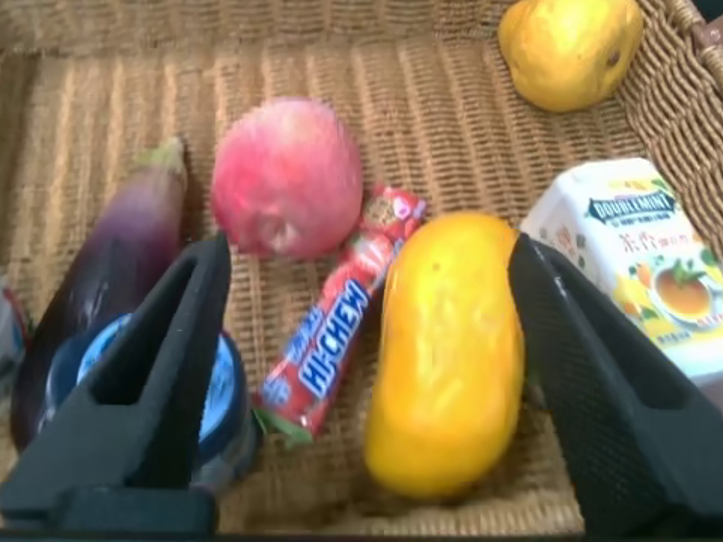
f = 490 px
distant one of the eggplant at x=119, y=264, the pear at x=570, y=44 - the pear
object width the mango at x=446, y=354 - 55 mm
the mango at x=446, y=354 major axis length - 114 mm
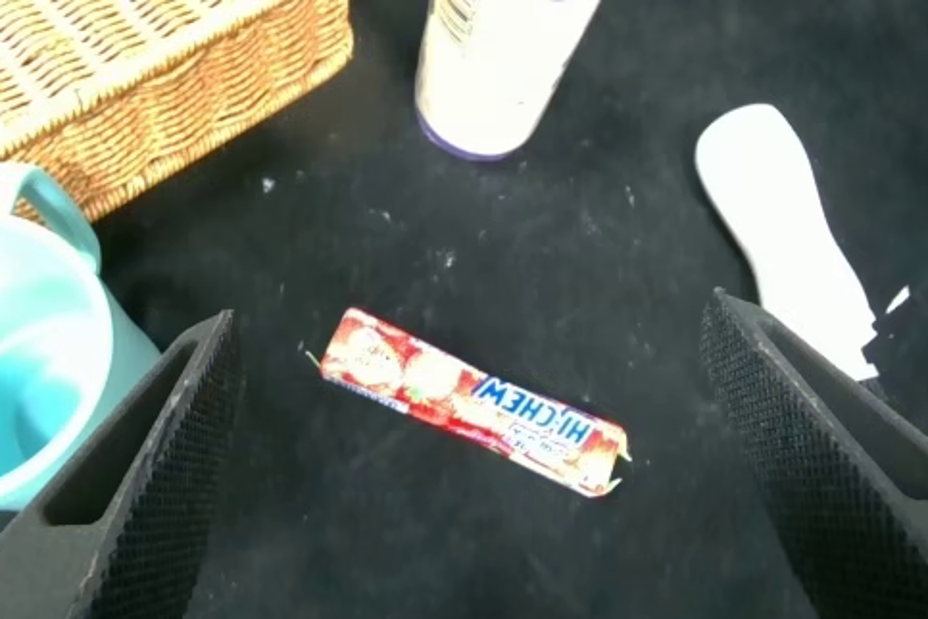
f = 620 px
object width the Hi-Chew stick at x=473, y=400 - 26 mm
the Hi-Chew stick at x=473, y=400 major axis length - 125 mm
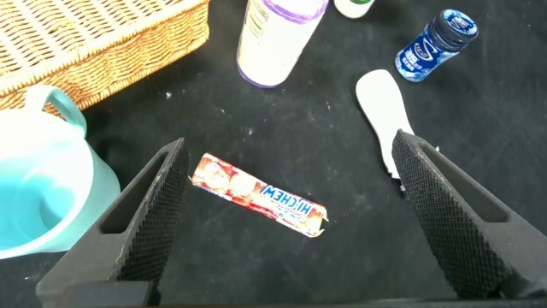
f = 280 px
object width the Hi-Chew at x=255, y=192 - 27 mm
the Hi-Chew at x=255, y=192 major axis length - 126 mm
